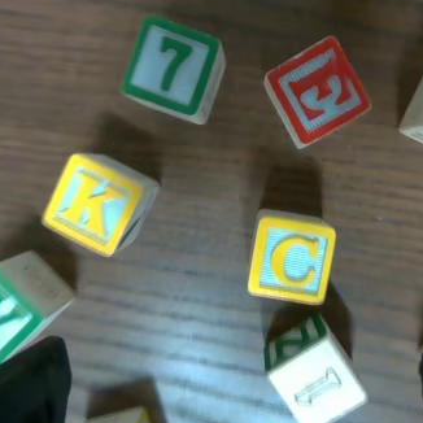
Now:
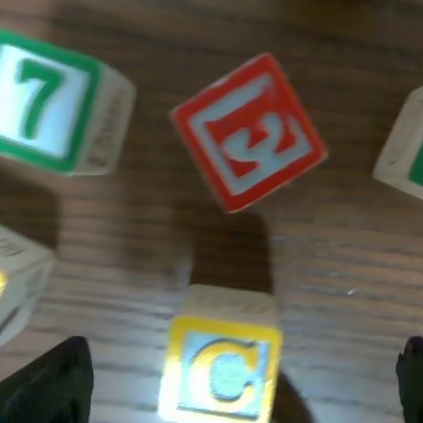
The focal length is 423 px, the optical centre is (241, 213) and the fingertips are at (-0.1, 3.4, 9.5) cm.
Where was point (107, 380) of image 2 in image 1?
[198, 284]
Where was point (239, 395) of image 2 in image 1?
[305, 276]
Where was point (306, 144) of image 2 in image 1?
[358, 98]
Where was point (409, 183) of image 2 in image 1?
out of view
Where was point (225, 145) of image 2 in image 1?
[302, 98]
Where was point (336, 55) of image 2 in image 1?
[372, 41]
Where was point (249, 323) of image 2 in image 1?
[313, 224]
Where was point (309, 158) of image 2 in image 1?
[359, 108]
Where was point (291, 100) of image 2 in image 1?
[348, 67]
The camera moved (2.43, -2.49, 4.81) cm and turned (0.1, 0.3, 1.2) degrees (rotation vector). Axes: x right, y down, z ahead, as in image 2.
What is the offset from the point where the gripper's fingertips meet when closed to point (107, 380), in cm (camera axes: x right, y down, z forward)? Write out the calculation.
Match in image 1: (198, 284)
Lens distortion: small
Without the rotation = (198, 284) rotated by (-0.1, -0.3, -1.2) degrees = (197, 286)
Disparity in y = 286 − 380 = -94 px
Pixels from centre = 286 − 213 = 73 px
Depth = (focal length × move down − pixels from centre × move ahead) / disparity = (423 × (-2.49) − 73 × 4.81) / (-94) = (-1053.27 − 351.13) / (-94) = -1404.4 / (-94) = 14.9 cm
Right of the camera = (x − centre x) × depth / focal length = (107 − 241) × 14.9 / 423 = -4.7 cm
Down from the camera = (y − centre y) × depth / focal length = (380 − 213) × 14.9 / 423 = 5.9 cm
Offset = (right, down, depth) − fingertips = (-4.7, 5.9, 14.9) − (-0.1, 3.4, 9.5) = (-4.6, 2.5, 5.4) cm
If I closed now, would that point be between the fingertips? no
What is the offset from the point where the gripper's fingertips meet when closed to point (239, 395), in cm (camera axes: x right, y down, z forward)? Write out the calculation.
Match in image 1: (305, 276)
Lens distortion: small
Without the rotation = (305, 276) rotated by (-0.1, -0.3, -1.2) degrees = (304, 275)
Disparity in y = 275 − 395 = -120 px
Pixels from centre = 275 − 213 = 62 px
Depth = (focal length × move down − pixels from centre × move ahead) / disparity = (423 × (-2.49) − 62 × 4.81) / (-120) = (-1053.27 − 298.22) / (-120) = -1351.49 / (-120) = 11.3 cm
Right of the camera = (x − centre x) × depth / focal length = (239 − 241) × 11.3 / 423 = -0.1 cm
Down from the camera = (y − centre y) × depth / focal length = (395 − 213) × 11.3 / 423 = 4.9 cm
Offset = (right, down, depth) − fingertips = (-0.1, 4.9, 11.3) − (-0.1, 3.4, 9.5) = (0.0, 1.5, 1.8) cm
If I closed now, would that point be between the fingertips? no
